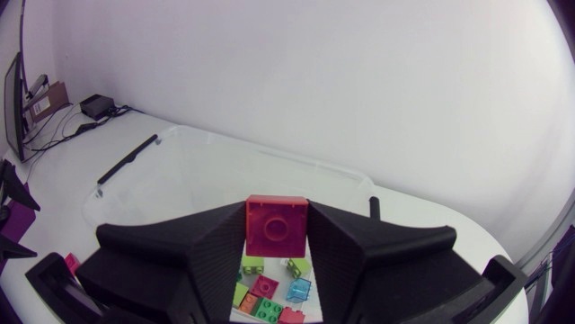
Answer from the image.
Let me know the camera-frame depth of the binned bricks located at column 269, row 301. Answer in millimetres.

211 mm

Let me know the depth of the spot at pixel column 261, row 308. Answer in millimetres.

202 mm

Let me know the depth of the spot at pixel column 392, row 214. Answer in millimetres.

396 mm

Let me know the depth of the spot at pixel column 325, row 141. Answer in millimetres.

484 mm

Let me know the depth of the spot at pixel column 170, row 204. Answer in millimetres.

276 mm

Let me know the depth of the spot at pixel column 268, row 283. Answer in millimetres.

245 mm

